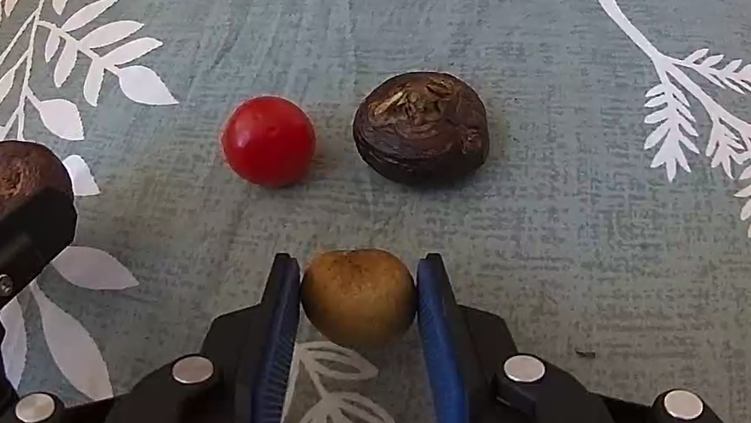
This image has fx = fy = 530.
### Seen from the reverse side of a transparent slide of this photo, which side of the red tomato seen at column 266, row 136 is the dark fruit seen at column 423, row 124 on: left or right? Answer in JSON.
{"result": "left"}

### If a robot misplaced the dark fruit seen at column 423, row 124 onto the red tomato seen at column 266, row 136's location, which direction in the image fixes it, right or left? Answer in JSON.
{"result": "right"}

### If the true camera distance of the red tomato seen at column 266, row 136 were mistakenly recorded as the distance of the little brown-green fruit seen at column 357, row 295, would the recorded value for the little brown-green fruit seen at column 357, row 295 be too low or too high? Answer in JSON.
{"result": "too high"}

